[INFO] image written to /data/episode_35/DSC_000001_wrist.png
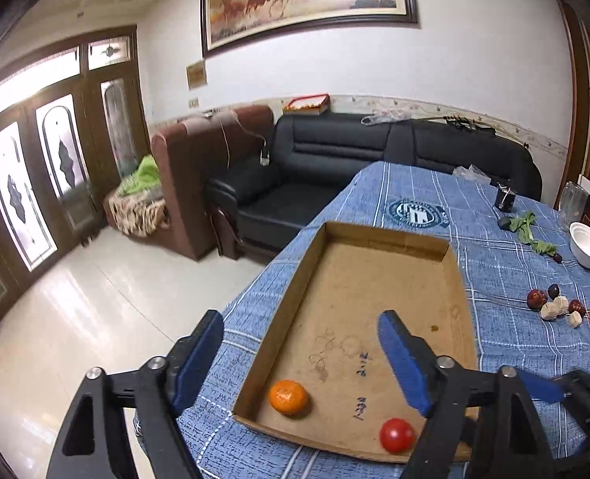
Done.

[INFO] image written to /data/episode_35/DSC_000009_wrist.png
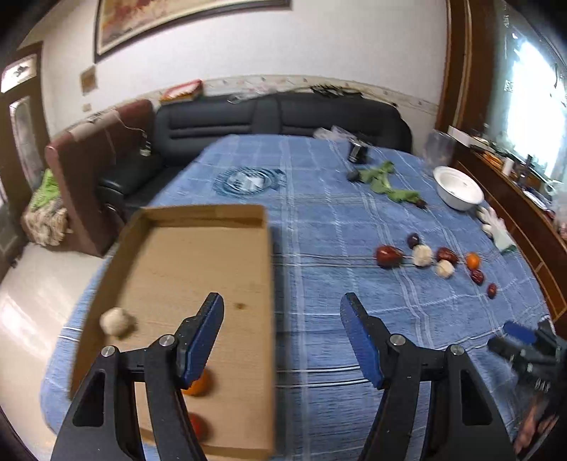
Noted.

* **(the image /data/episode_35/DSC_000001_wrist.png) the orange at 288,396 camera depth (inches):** 7
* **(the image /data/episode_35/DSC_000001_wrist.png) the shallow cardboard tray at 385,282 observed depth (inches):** 12
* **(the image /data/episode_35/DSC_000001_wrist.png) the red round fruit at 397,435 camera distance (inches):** 5
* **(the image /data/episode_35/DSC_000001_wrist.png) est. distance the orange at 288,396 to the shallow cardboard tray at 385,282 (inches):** 8
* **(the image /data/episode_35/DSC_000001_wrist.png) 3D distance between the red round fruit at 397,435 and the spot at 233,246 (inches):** 59
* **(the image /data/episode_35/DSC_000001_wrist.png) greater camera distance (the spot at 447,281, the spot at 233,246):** spot at 233,246
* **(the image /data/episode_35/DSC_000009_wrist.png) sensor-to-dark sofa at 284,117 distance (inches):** 48
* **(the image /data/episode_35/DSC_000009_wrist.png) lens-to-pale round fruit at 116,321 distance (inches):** 7
